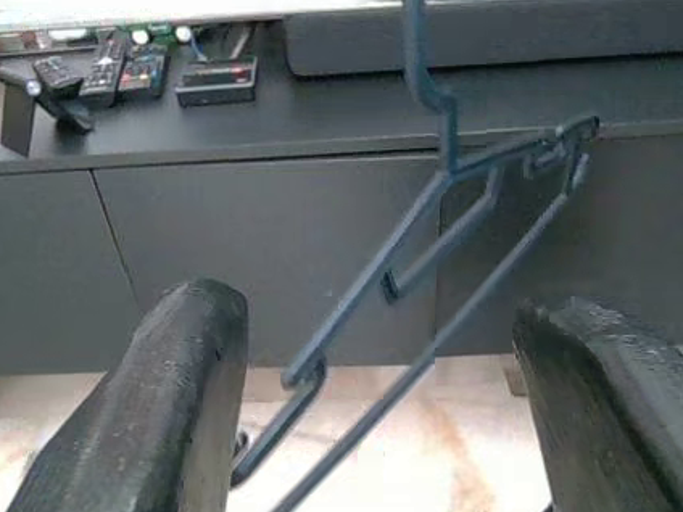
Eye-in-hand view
Please identify which of the spot at pixel (94, 63) and the spot at pixel (672, 419) is nearest the camera.
the spot at pixel (672, 419)

Please identify which of the spot at pixel (174, 417) and the spot at pixel (574, 187) is nearest the camera.
the spot at pixel (174, 417)

Please identify which of the spot at pixel (232, 416) and the spot at pixel (190, 430) is nearest the camera.
the spot at pixel (190, 430)

In this picture, how far from the camera is the spot at pixel (160, 334) in centimetres? No need to be exact.
8 centimetres

